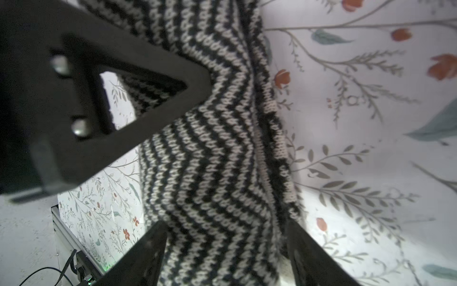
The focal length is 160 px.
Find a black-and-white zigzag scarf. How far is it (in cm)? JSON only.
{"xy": [216, 182], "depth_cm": 9.4}
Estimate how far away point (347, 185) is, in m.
0.11
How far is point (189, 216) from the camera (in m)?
0.09
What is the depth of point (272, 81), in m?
0.12
